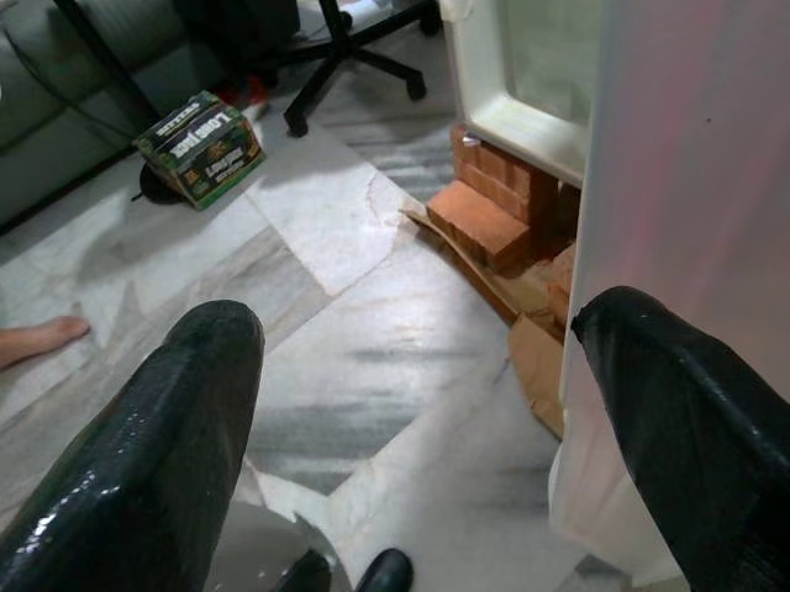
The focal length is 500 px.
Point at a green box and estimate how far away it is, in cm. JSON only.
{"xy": [201, 137], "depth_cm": 121.6}
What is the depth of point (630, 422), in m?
0.085
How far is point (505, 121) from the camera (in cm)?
84.1
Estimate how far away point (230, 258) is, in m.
1.169
